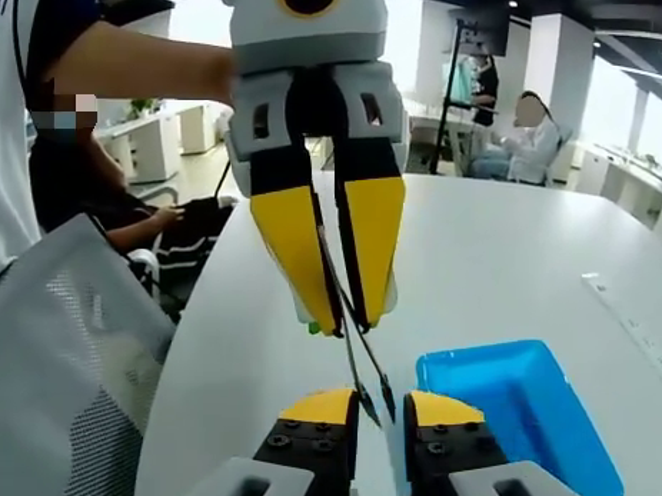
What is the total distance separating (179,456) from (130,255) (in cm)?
62.0

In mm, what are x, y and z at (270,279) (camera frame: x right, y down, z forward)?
(-75, 38, 371)

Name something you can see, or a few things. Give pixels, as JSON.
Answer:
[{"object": "thin dark tweezers", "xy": [385, 392]}]

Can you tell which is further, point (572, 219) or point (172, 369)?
point (572, 219)

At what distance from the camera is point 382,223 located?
9.4cm

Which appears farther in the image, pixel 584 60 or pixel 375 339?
pixel 584 60

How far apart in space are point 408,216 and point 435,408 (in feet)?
1.534

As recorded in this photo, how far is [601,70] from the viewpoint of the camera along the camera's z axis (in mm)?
2570

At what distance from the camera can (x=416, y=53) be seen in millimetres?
3467

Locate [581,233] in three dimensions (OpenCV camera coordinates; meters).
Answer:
(0.541, -0.036, 0.495)

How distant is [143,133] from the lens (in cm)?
259.5

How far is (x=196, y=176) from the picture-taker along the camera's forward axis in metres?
2.882

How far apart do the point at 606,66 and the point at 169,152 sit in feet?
20.249

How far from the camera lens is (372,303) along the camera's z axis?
0.088 m

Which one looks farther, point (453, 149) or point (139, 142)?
point (139, 142)

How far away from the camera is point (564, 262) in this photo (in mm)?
401

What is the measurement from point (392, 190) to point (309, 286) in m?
0.041

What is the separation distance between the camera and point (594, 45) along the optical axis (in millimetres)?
2376
